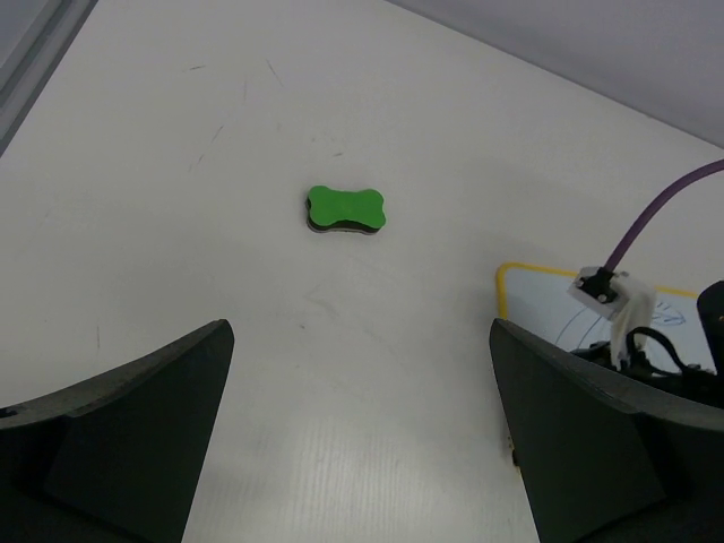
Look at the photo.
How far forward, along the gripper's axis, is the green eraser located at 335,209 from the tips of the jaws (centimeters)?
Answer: 22.0 centimeters
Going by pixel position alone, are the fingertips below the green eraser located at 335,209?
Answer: Yes
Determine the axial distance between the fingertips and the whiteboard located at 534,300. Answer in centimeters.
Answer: 18.8 centimeters
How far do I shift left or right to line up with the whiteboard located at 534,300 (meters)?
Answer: Right 0.175 meters
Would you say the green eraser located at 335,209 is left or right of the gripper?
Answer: Left
